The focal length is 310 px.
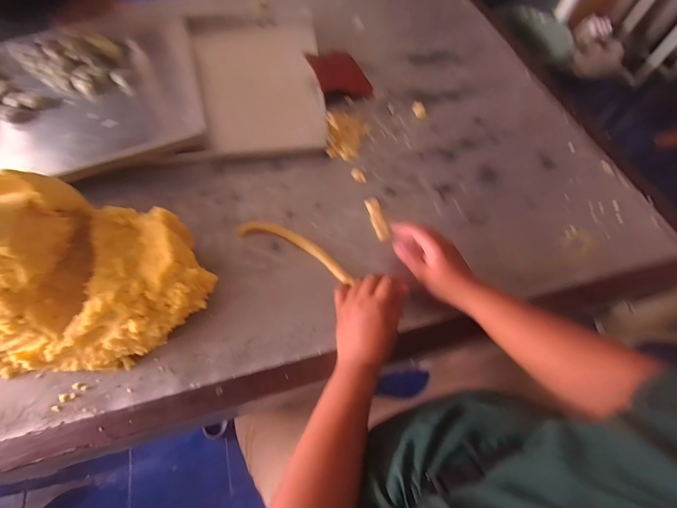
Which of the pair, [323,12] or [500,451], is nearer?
[500,451]

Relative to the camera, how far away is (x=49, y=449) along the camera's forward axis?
1.334 feet

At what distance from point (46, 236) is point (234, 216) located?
0.856 ft

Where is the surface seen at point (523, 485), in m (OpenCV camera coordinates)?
(0.132, 0.166, 0.225)

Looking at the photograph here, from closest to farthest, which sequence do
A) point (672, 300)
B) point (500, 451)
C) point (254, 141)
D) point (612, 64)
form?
point (500, 451) < point (254, 141) < point (672, 300) < point (612, 64)

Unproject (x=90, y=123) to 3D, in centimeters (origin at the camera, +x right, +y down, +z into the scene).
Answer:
(-50.1, -26.4, 63.2)

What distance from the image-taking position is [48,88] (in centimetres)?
69.7

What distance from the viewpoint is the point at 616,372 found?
1.131ft

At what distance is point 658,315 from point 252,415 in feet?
4.511

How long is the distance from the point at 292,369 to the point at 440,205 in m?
0.389

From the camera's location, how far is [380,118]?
0.701m

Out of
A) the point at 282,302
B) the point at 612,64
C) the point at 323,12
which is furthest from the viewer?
the point at 612,64

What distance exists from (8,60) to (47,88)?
16.4cm

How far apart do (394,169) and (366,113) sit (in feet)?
0.539

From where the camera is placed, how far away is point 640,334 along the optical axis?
1203mm

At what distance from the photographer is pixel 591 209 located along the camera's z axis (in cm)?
58.8

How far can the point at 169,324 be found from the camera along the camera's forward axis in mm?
448

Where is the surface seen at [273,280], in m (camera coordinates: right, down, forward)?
(-0.109, 0.044, 0.522)

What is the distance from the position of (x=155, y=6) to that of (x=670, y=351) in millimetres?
2178

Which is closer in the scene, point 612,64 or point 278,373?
point 278,373

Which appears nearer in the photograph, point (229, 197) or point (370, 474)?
point (370, 474)

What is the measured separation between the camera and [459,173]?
0.642 meters

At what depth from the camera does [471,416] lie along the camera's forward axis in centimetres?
34.5
